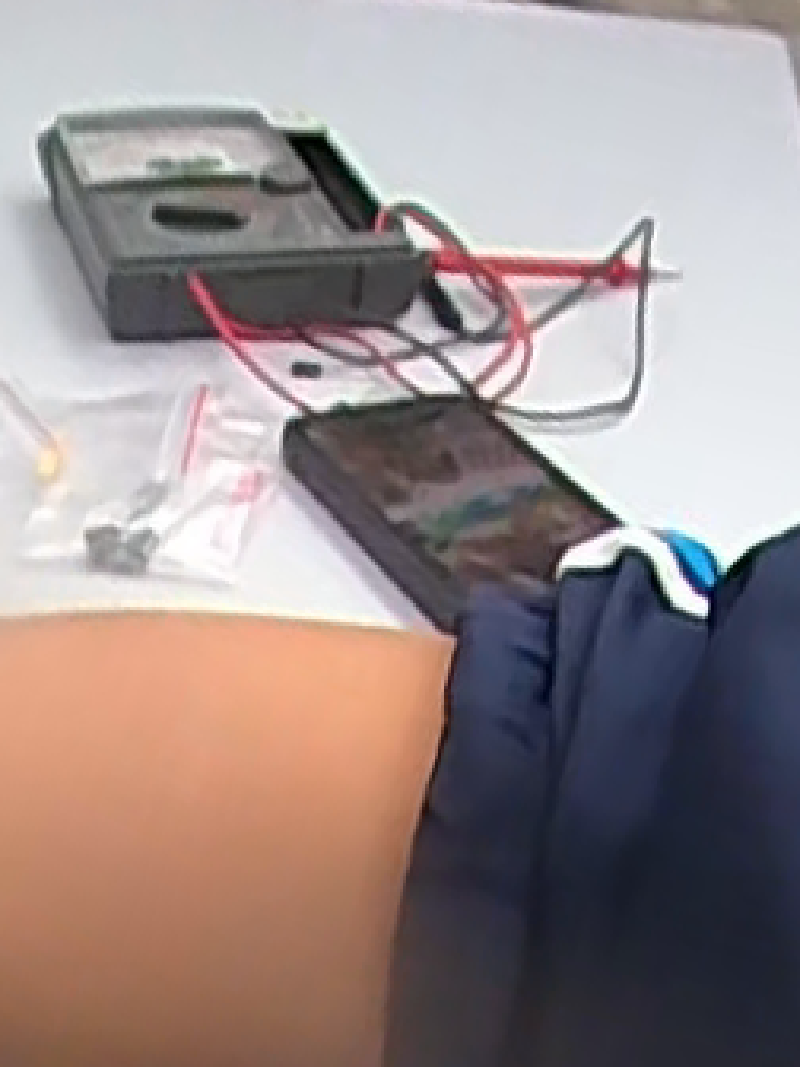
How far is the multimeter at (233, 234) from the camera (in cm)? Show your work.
Edges: (81, 276), (421, 251)
Real span ≈ 13.9 cm
Span in the image = √((421 - 81)² + (276 - 251)²) = 341 px
Focal length ≈ 1940 px
Depth = focal length · real span / span in the image = 1940 · 13.9 / 341 = 79.1 cm
